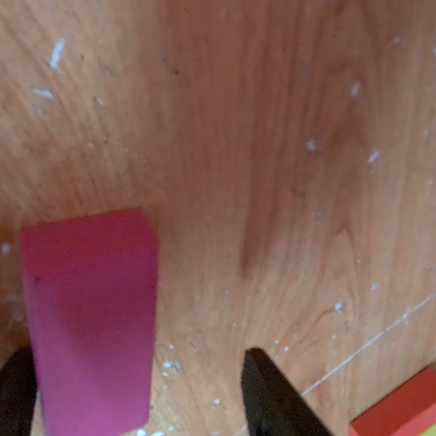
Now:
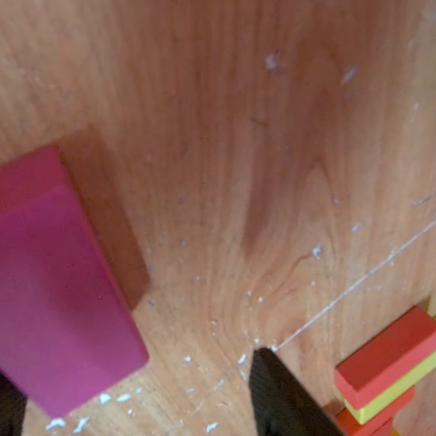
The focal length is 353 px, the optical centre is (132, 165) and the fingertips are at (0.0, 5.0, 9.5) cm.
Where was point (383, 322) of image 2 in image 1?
[396, 380]
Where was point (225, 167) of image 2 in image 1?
[267, 229]
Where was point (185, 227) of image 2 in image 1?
[229, 278]
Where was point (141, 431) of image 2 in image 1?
out of view
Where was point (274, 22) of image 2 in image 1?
[316, 116]
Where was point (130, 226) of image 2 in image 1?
[185, 275]
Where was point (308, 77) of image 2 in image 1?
[341, 157]
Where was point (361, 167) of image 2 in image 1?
[381, 233]
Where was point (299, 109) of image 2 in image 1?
[331, 183]
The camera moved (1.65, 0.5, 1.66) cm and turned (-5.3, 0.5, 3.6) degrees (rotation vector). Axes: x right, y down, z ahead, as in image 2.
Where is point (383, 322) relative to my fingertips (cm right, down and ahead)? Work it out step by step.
Same point in image 1: (396, 380)
Lens distortion: small
Corrected for the turn = (396, 380) rotated by (5.3, -0.5, -3.6) degrees = (390, 321)
Parallax in x = 390 - 383 = 7 px, too small to triangulate
Depth ~ 19.6 cm
Right of the camera ~ 13.9 cm
Down from the camera ~ 8.2 cm
From the fingertips = (right, down, depth) - fingertips = (13.9, 8.2, 19.6) - (0.0, 5.0, 9.5) = (13.9, 3.2, 10.1) cm
Would the fingertips close on that exact spot? no
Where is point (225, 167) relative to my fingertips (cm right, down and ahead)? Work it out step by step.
Same point in image 1: (267, 229)
Lens distortion: small
Corrected for the turn = (267, 229) rotated by (5.3, -0.5, -3.6) degrees = (265, 187)
Parallax in x = 265 - 225 = 40 px
Pixels from centre = 265 - 132 = 133 px
Depth = (focal length * move right - pixels from centre * move ahead) / parallax = (353 * 1.65 - 133 * 1.66) / 40 = (582.45 - 220.78) / 40 = 361.67 / 40 = 9.0 cm
Right of the camera = (x - centre x) * depth / focal length = (225 - 132) * 9.0 / 353 = 2.4 cm
Down from the camera = (y - centre y) * depth / focal length = (167 - 165) * 9.0 / 353 = 0.1 cm
From the fingertips = (right, down, depth) - fingertips = (2.4, 0.1, 9.0) - (0.0, 5.0, 9.5) = (2.4, -4.9, -0.5) cm
Would the fingertips close on that exact spot? no
